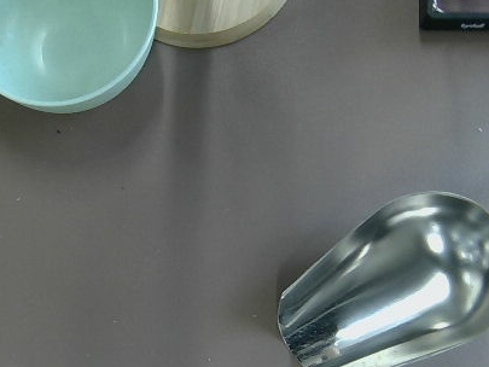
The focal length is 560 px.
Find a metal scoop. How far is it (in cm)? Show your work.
Pixel: (400, 289)
Edges: (404, 195), (455, 347)
Apparent size = sqrt((455 - 404)^2 + (347 - 195)^2) = 160 px
Real size: about 9.8 cm
Distance = focal length * real size / apparent size = 560 * 9.8 / 160 = 34.3 cm
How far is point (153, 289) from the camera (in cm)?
39.5
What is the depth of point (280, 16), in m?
0.410
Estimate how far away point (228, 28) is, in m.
0.402
